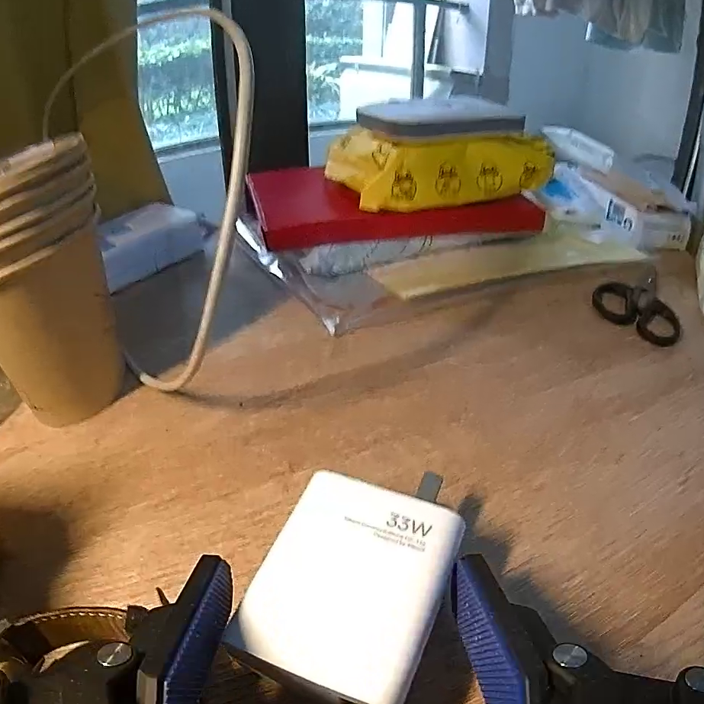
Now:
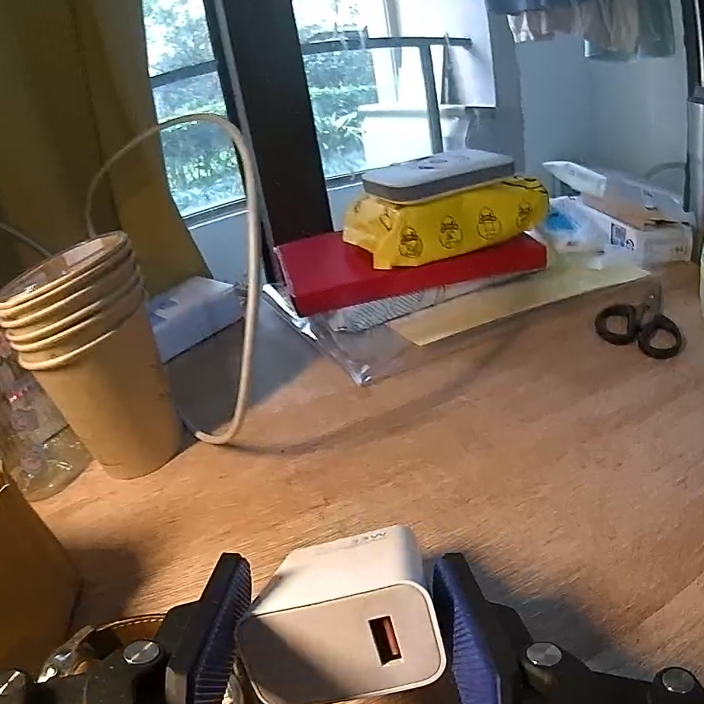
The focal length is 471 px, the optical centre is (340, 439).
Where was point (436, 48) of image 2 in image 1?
[431, 9]
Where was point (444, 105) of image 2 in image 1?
[430, 66]
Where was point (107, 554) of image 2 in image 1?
[33, 517]
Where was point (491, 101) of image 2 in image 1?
[479, 69]
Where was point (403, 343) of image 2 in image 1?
[383, 293]
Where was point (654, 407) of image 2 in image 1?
[653, 397]
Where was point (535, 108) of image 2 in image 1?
[523, 82]
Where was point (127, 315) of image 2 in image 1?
[71, 231]
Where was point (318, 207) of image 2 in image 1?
[296, 150]
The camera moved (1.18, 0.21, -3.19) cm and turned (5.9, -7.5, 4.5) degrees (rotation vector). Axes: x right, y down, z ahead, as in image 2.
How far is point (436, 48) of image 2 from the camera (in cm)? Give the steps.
In image 1: (431, 9)
Lens distortion: too large to triangulate
Depth by eye ~ 152.6 cm
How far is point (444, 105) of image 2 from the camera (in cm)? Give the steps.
In image 1: (430, 66)
Lens distortion: too large to triangulate
Depth by eye ~ 168.6 cm
